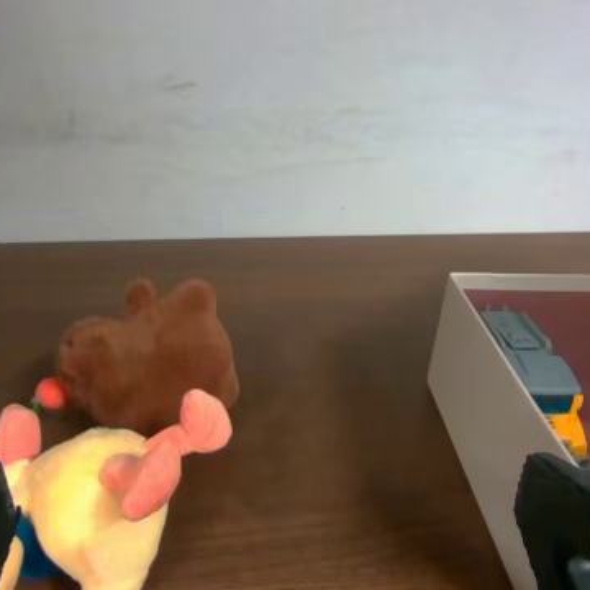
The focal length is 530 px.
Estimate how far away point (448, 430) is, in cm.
35.3
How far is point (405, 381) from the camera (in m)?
0.40
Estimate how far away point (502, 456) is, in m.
0.27
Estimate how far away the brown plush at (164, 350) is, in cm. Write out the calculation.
Real size: about 11.2 cm
Edge pixels: (62, 388), (224, 328)
Size in the image = sqrt((224 - 62)^2 + (388 - 328)^2) = 173 px
Depth = focal length * real size / size in the image = 530 * 11.2 / 173 = 34.3 cm
